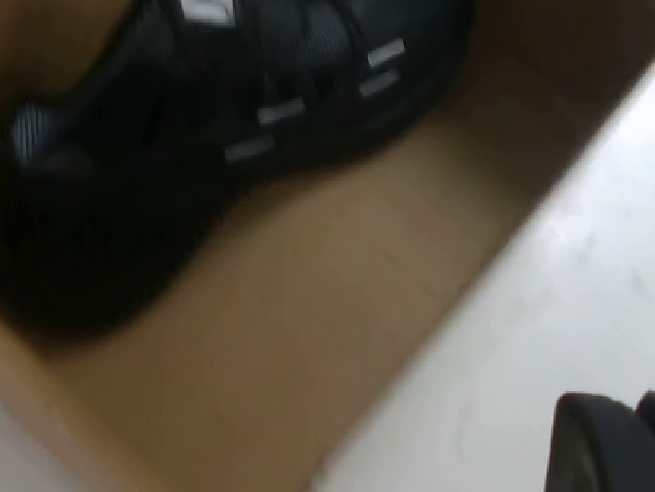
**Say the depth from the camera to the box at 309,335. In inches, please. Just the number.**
15.5

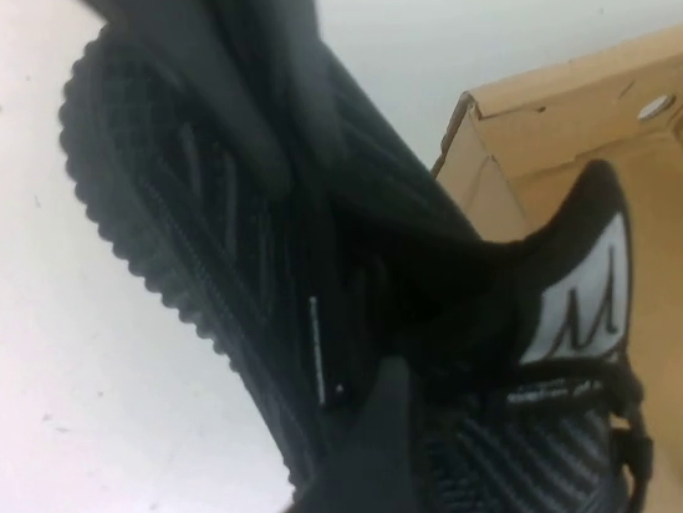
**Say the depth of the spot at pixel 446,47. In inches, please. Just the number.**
22.0

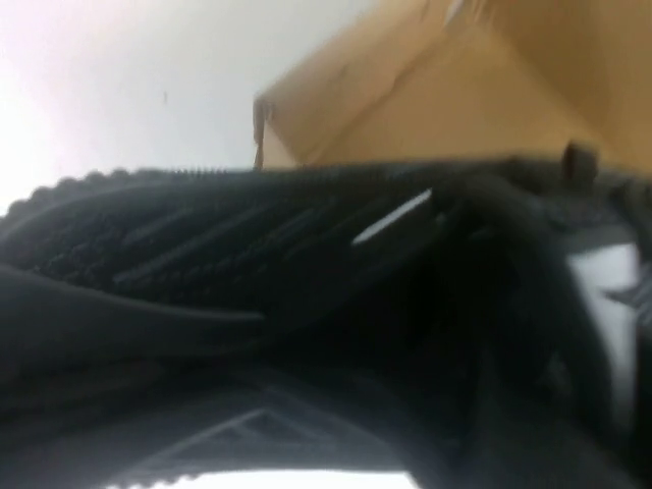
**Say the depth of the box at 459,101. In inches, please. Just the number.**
17.0

